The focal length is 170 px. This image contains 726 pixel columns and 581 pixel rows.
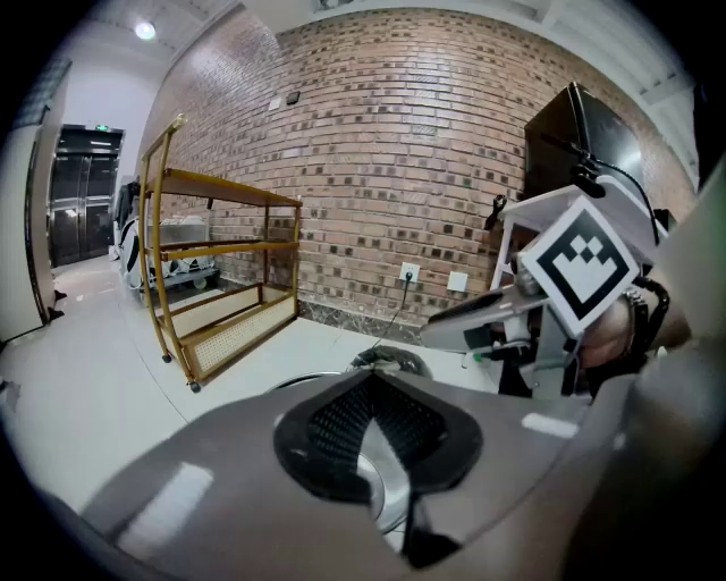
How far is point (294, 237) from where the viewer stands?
0.88 m

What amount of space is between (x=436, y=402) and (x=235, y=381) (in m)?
0.73

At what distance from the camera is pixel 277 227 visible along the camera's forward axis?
95.3cm

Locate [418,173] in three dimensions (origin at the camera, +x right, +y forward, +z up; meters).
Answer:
(0.241, 0.716, 0.545)

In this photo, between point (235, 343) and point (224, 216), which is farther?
point (224, 216)

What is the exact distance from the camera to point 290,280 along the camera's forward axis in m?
1.01

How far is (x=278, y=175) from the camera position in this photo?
2.856 ft

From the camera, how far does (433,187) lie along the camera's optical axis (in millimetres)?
718

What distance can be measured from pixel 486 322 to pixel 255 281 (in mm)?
1311

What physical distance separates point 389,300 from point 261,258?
87.3 centimetres

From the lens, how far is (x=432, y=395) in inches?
2.95

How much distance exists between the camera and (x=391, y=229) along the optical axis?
81.2 centimetres

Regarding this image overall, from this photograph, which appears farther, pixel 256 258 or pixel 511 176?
pixel 256 258

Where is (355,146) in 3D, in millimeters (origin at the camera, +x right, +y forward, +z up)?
(-61, 742, 724)

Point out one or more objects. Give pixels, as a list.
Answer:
- basket [390, 360]

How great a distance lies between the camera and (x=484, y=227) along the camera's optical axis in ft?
2.25

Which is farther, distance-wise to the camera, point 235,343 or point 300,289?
point 300,289

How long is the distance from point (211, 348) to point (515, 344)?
0.77 metres
